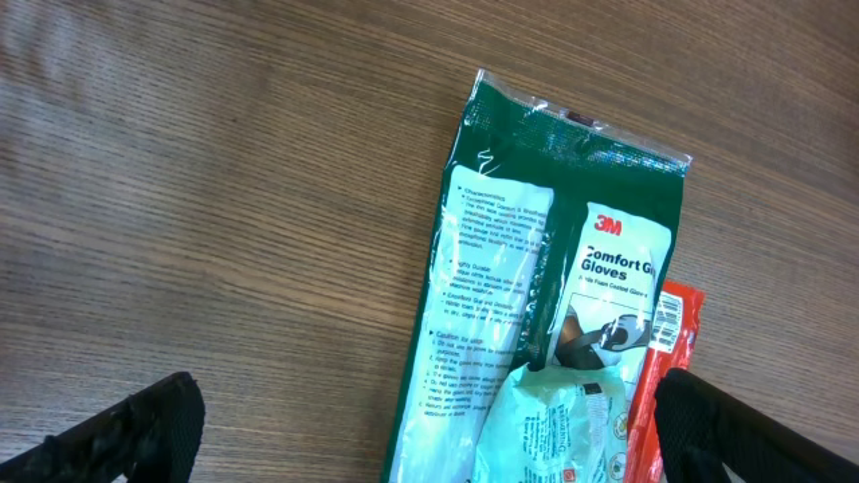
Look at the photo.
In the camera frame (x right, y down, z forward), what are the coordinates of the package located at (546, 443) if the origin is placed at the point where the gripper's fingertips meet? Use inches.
(1.9, 2.0, 3.3)
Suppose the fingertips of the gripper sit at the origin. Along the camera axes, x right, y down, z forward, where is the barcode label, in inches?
(5.2, 0.1, 5.6)
